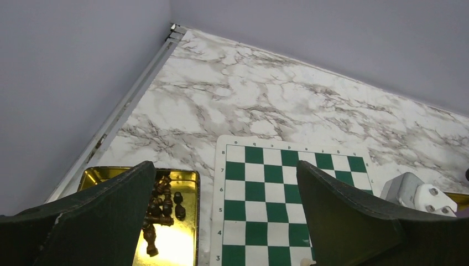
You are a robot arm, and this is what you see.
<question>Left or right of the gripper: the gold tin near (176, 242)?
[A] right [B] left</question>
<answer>B</answer>
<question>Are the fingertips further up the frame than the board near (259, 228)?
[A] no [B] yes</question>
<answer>B</answer>
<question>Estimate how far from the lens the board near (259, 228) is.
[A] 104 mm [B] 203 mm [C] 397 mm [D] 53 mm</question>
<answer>C</answer>
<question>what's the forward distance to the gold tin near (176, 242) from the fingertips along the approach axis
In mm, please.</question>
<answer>29 mm</answer>
